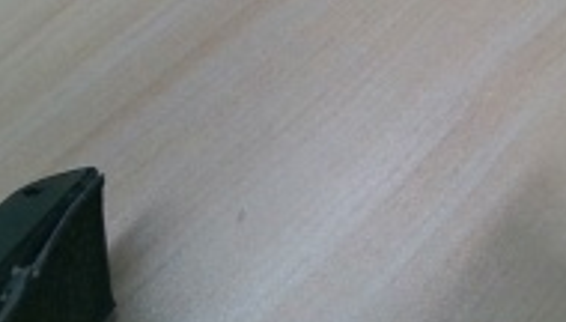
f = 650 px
In camera coordinates, the spot at (284, 317) has a depth of 10.7 centimeters.
From the viewpoint of this photo, the spot at (436, 156) is 12.0 centimeters away.
The straight-line distance between the spot at (204, 58) and the spot at (487, 52) is 5.7 centimeters.
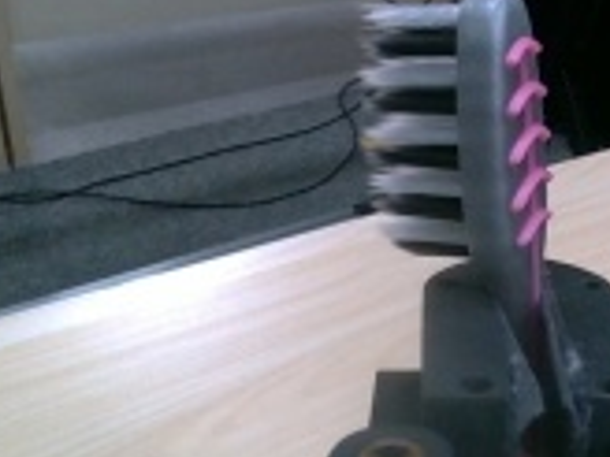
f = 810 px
In camera coordinates, the spot at (347, 206) has a depth of 165.0 centimeters.
From the viewpoint of this photo, the spot at (440, 391) is 7.6 centimeters away.
The straight-line distance between the spot at (440, 391) and the spot at (459, 325) is 1.2 centimeters.
